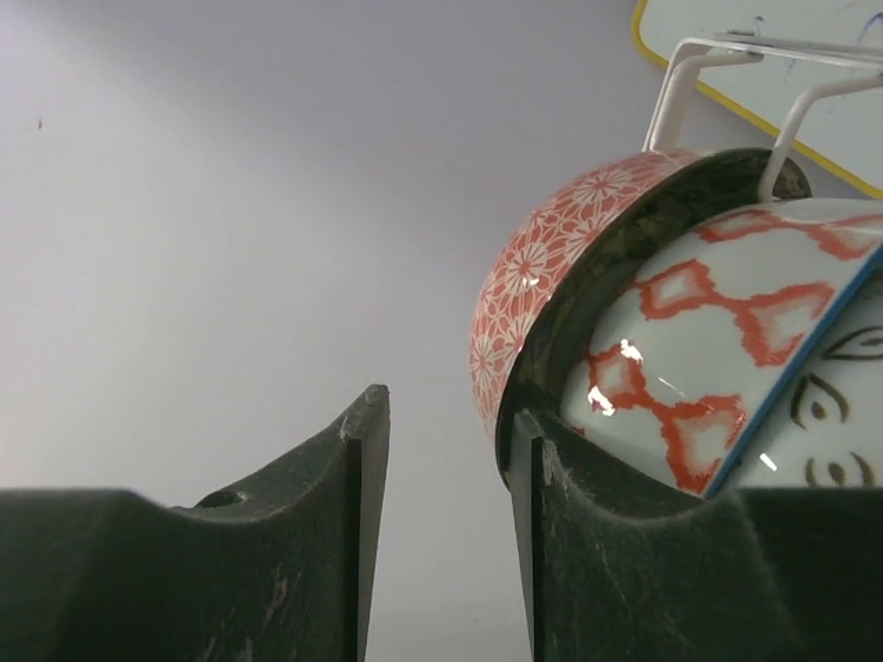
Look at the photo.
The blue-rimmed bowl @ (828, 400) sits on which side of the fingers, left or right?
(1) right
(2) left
1

